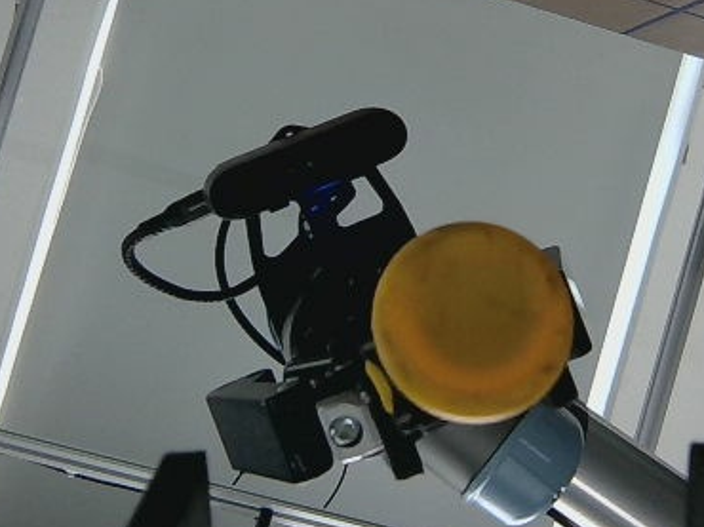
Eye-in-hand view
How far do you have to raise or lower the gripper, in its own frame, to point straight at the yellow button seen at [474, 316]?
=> up by 2.7 centimeters
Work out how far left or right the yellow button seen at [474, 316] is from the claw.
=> right by 0.6 centimeters
